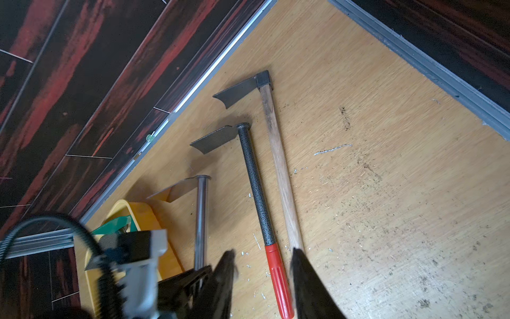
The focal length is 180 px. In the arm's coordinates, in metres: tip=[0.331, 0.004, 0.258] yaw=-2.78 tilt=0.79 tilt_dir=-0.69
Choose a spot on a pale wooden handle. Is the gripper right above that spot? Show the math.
Pale wooden handle: at (275, 140)
Where the gripper would land: (322, 216)
Gap right in the picture ≈ -0.078 m
Gap up in the picture ≈ 0.134 m
Picture right, in the arm's axes = (cos(yaw), sin(yaw)) = (cos(-2.78), sin(-2.78)) = (-0.935, -0.354)
Picture up, in the arm's axes = (-sin(yaw), cos(yaw)) = (0.354, -0.935)
Move = gap right × picture right + gap up × picture up = -0.078 × (-0.935, -0.354) + 0.134 × (0.354, -0.935) = (0.120, -0.098) m
New position = tip + move = (0.331, 0.004) + (0.120, -0.098) = (0.451, -0.094) m
Distance to move = √(0.120² + (-0.098)²) = 0.155 m
Lined up (within 0.02 m)? 0.155 ≥ 0.02, so no
